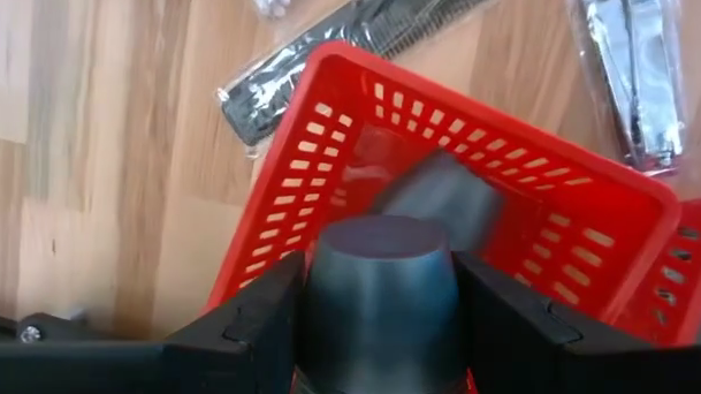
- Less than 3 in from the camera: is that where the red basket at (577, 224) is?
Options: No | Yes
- No
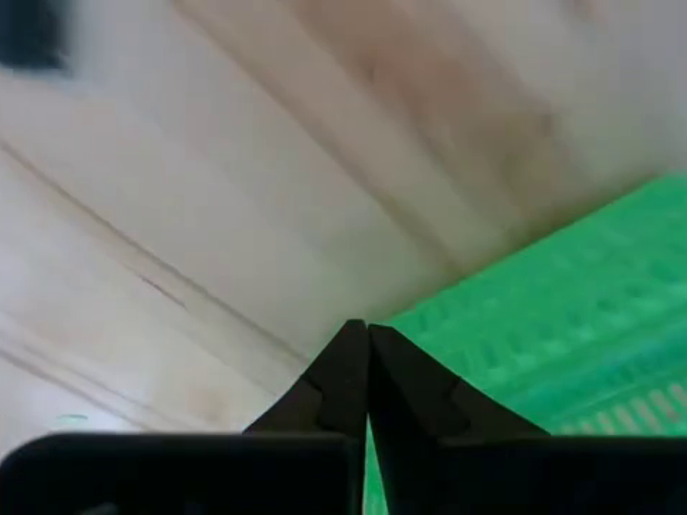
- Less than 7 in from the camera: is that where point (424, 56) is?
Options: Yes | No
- Yes
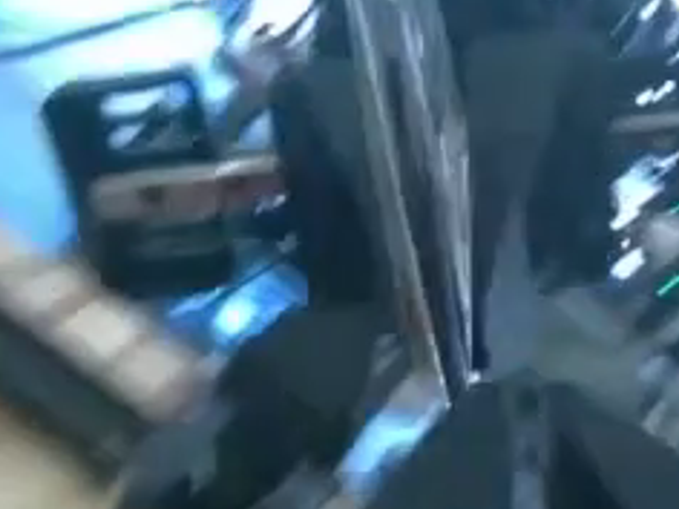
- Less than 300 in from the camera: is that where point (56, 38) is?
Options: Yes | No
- Yes
